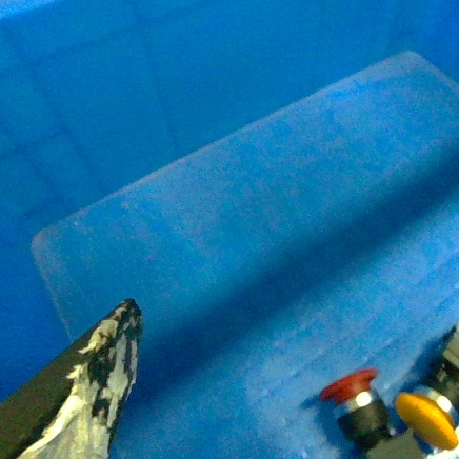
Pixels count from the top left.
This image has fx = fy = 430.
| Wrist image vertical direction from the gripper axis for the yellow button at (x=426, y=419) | down |
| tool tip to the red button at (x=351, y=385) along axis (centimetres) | 8.1 |
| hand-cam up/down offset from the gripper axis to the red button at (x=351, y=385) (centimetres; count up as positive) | -13.2 |
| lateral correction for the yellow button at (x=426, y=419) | right |
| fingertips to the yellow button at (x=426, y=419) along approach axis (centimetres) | 6.5 |
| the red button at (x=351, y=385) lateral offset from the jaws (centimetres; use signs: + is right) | 2.7 |
